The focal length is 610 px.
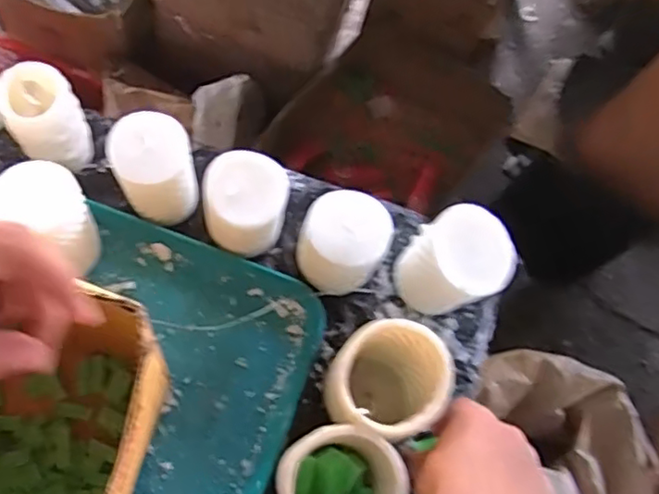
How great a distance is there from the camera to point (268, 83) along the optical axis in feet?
4.11

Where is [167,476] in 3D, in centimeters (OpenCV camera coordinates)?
(-13.6, 19.5, 49.9)

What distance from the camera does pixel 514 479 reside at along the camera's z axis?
16.96 inches

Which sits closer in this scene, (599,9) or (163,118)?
(163,118)

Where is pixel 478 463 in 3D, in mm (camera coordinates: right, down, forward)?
(99, 148, 434)

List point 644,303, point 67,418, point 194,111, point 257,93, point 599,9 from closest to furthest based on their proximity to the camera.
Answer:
point 67,418, point 194,111, point 257,93, point 644,303, point 599,9

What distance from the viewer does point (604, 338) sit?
1350 mm

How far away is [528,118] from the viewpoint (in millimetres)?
1157

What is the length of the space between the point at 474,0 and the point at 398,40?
15.1 centimetres

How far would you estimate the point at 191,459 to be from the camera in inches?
19.99

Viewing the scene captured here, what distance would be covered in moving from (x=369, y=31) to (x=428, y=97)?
19.3 cm

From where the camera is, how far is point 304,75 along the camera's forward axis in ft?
4.00

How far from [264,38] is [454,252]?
804 mm

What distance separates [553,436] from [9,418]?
0.80 metres

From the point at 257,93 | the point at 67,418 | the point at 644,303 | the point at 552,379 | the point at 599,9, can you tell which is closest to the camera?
the point at 67,418

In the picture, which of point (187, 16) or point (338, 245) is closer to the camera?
point (338, 245)

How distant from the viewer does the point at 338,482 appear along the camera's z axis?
19.16 inches

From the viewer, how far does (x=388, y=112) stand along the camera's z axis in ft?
4.51

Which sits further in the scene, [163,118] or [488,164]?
[488,164]

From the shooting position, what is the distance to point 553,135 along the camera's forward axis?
112.3 centimetres

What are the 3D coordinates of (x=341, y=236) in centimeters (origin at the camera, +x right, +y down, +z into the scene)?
(0.9, -0.8, 51.4)

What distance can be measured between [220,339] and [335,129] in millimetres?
931

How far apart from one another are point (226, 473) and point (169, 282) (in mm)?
179
